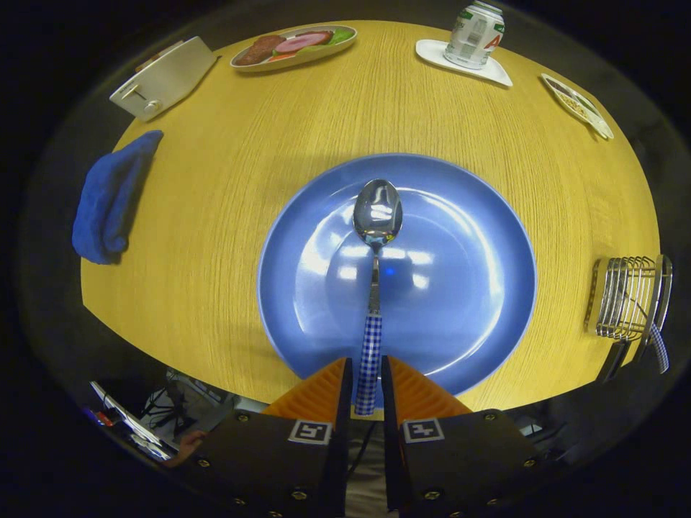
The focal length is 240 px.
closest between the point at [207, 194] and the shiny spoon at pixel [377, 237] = shiny spoon at pixel [377, 237]
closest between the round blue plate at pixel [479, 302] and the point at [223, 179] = round blue plate at pixel [479, 302]
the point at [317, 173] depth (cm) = 19
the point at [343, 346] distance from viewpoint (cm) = 17
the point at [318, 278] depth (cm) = 17
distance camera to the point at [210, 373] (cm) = 19
